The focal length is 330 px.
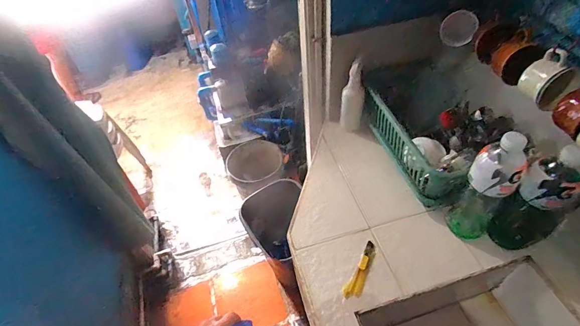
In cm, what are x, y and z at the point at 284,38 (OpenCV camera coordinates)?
(-2.1, -48.9, 129.5)

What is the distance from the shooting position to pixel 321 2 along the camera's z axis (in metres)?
0.863

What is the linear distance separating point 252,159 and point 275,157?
14.4 centimetres

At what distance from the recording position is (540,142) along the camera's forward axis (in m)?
0.720

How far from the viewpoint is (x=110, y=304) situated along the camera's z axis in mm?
1290

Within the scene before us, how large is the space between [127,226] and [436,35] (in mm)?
1390

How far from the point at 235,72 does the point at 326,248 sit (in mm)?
1339

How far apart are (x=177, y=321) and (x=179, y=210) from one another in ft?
2.274

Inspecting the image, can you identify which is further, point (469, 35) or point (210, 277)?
point (210, 277)

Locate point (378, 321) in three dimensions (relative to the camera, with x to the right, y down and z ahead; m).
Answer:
(0.234, 0.418, 0.872)

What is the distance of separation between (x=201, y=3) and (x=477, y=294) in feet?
5.971

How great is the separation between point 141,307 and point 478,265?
52.91 inches

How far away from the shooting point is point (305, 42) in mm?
987

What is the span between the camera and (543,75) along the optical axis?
0.611 metres

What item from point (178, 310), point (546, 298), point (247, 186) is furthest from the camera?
point (247, 186)

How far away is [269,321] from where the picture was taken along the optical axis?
1.589 metres

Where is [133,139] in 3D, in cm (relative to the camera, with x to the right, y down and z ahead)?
(-112.4, -17.1, 237.7)

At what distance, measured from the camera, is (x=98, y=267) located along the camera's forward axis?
1272 millimetres

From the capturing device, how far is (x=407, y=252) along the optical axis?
801 mm

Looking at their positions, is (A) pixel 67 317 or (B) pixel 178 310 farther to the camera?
(B) pixel 178 310

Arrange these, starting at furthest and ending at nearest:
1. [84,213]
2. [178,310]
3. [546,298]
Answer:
[178,310] > [84,213] > [546,298]

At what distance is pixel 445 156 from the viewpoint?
0.856 meters

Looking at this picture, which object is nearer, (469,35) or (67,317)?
(469,35)
